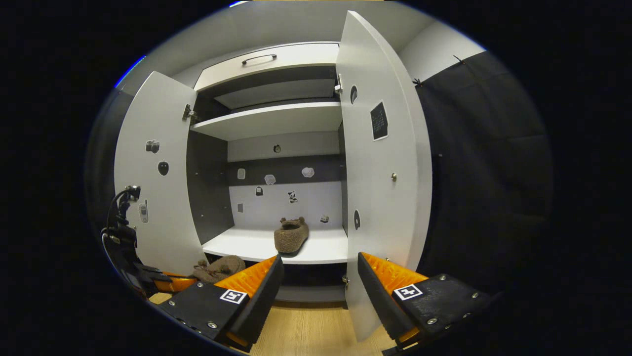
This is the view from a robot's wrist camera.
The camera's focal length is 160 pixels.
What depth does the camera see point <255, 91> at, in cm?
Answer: ~50.7 cm.
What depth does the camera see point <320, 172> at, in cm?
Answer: ~66.4 cm.
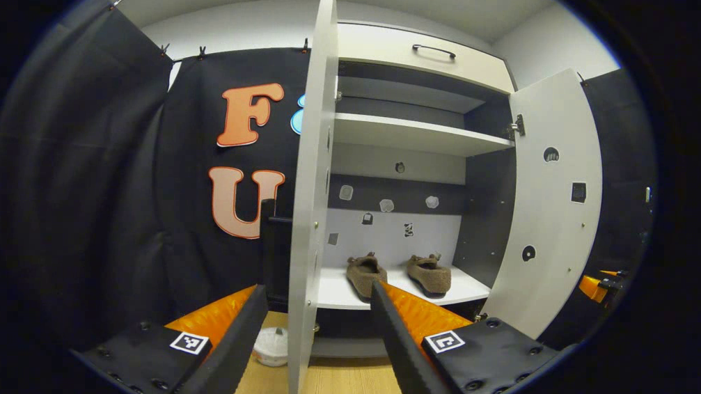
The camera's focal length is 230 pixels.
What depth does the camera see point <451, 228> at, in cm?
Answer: ~75.8 cm.
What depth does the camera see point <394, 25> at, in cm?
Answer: ~45.2 cm.
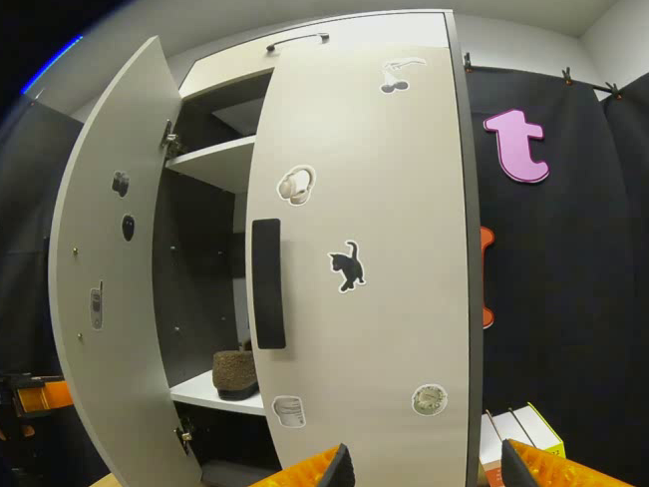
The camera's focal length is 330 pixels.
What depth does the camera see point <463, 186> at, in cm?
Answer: ~37.7 cm.
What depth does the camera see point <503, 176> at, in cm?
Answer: ~85.0 cm.
